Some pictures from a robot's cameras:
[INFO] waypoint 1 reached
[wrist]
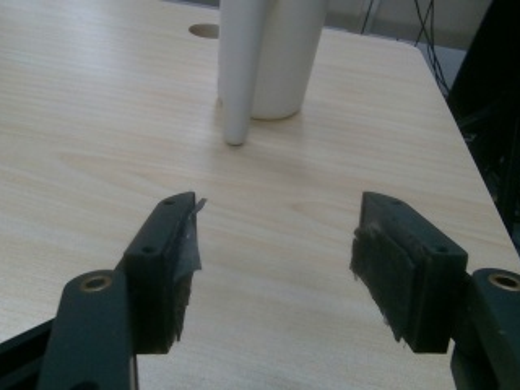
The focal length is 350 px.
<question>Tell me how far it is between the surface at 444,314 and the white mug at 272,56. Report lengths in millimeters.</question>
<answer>201 mm.</answer>
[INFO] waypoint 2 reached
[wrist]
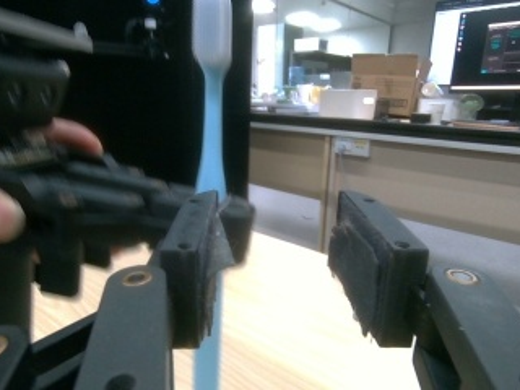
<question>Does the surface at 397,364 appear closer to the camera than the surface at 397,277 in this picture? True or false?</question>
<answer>False.</answer>
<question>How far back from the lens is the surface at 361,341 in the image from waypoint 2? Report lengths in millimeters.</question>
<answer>382 mm.</answer>
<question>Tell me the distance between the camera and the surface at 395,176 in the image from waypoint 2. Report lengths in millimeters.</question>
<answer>1582 mm.</answer>
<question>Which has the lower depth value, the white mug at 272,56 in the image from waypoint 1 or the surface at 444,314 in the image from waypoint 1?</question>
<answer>The surface at 444,314 in the image from waypoint 1.</answer>
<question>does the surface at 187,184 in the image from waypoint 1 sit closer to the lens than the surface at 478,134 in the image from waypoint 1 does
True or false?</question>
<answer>True.</answer>
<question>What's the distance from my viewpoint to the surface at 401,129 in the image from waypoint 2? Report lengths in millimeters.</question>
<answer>1083 mm.</answer>
